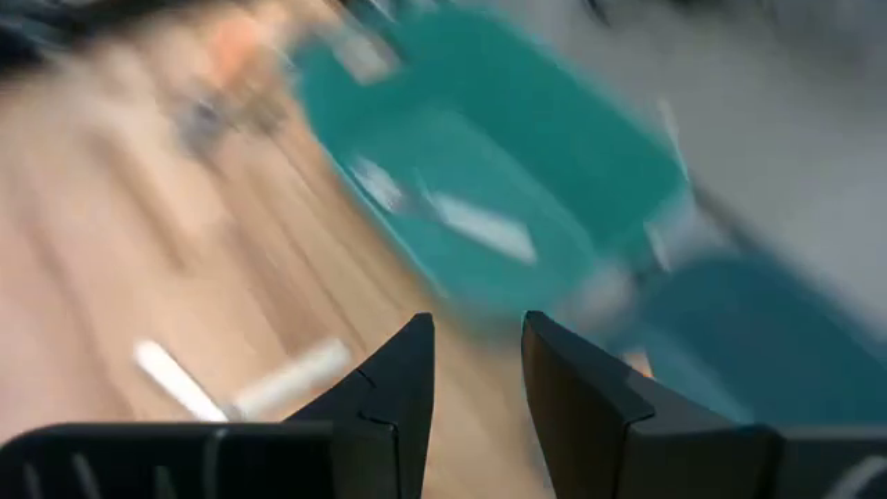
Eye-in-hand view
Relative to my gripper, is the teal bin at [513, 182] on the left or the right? right
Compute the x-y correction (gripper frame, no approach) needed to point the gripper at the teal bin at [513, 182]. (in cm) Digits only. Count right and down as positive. (5.9, 3.2)
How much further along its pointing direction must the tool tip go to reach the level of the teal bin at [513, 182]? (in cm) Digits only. 32.9
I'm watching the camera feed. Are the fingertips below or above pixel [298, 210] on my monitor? below
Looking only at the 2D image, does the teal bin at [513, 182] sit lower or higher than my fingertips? higher
